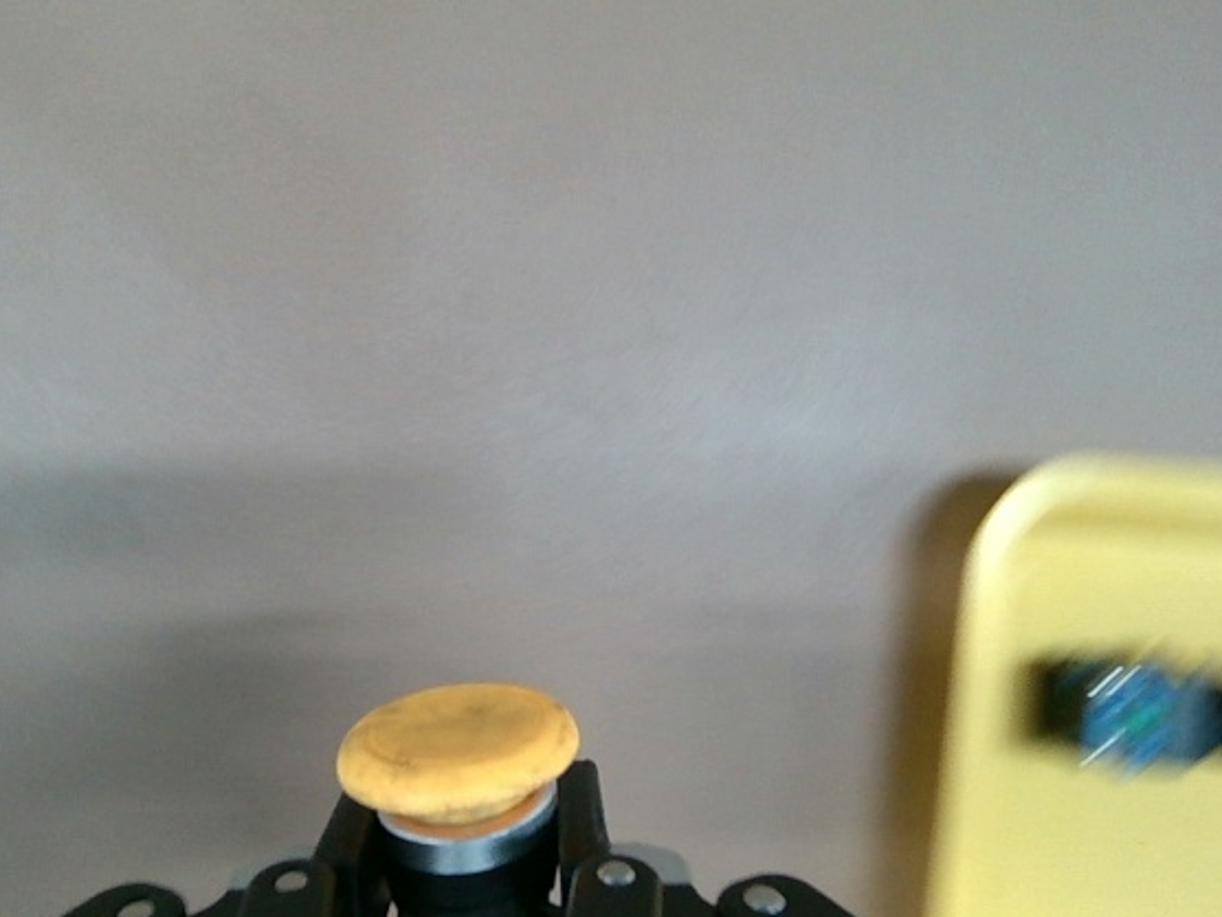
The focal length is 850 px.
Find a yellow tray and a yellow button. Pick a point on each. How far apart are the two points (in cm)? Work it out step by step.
Yellow tray: at (1080, 878), depth: about 30.9 cm
Yellow button: at (445, 755), depth: about 12.9 cm
Gap across the image: about 23.7 cm
Depth gap = 30.9 - 12.9 = 18.0 cm
Distance = sqrt(gap across the image^2 + depth gap^2) = sqrt(23.7^2 + 18.0^2) = 29.8 cm
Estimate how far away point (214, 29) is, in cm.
27.4
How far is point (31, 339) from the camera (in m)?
0.27
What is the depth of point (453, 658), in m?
0.29
